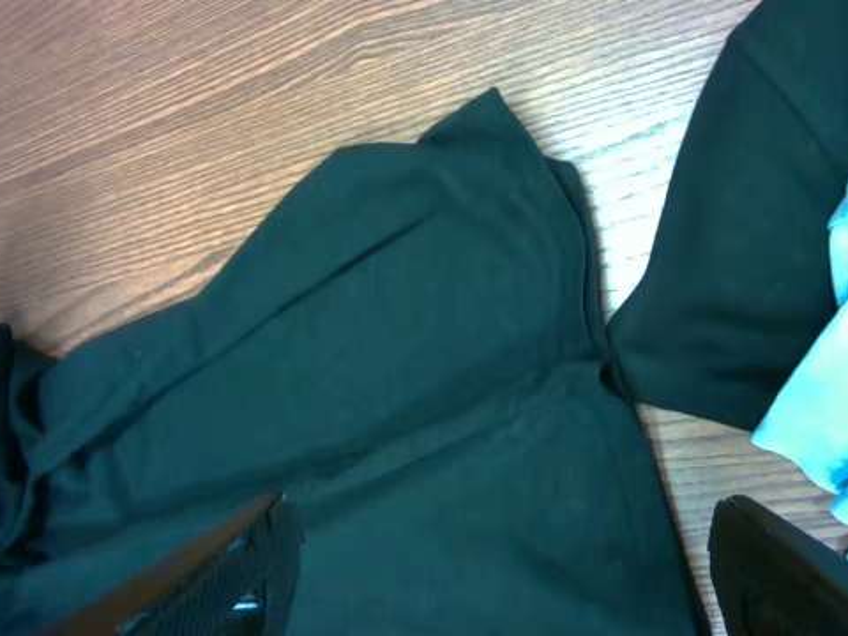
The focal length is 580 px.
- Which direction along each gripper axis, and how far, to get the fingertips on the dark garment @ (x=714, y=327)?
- 0.095 m right, then 0.042 m down, then 0.164 m forward.
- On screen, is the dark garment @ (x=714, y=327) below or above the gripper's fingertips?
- Above.
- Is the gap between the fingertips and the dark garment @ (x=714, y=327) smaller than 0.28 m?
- Yes.
